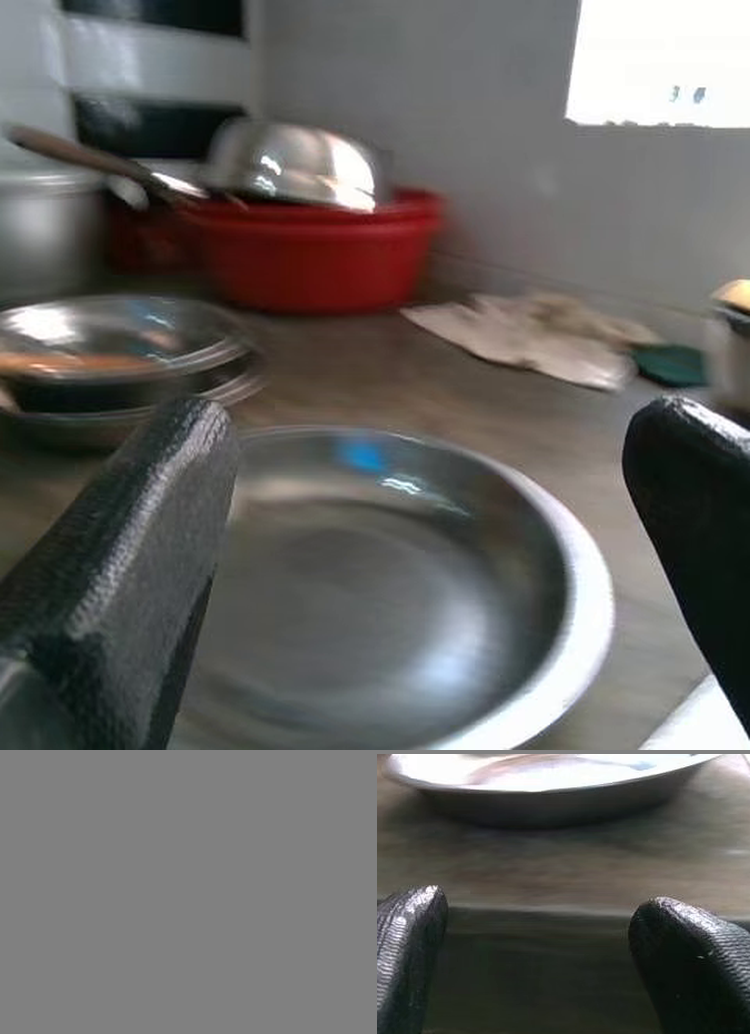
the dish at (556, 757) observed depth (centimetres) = 30
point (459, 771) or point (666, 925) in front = point (666, 925)
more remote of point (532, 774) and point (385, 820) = point (532, 774)
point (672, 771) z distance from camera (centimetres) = 18
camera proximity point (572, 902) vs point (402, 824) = point (572, 902)
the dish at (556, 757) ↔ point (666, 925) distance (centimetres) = 24
